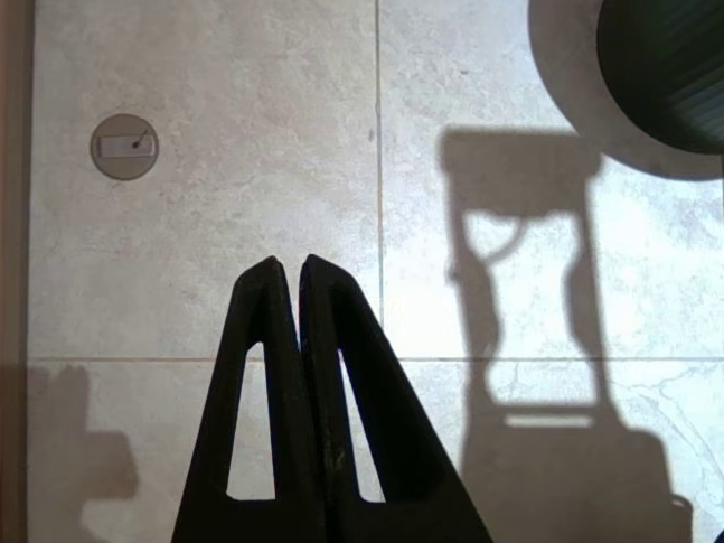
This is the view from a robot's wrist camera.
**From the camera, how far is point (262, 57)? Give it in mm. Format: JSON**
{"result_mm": 643}

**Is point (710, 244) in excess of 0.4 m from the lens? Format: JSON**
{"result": true}

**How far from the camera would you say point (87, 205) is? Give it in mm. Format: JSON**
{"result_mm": 597}

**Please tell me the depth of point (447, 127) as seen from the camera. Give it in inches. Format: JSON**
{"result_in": 26.3}

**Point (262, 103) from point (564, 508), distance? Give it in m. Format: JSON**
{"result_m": 0.433}

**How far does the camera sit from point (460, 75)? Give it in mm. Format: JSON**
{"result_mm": 676}

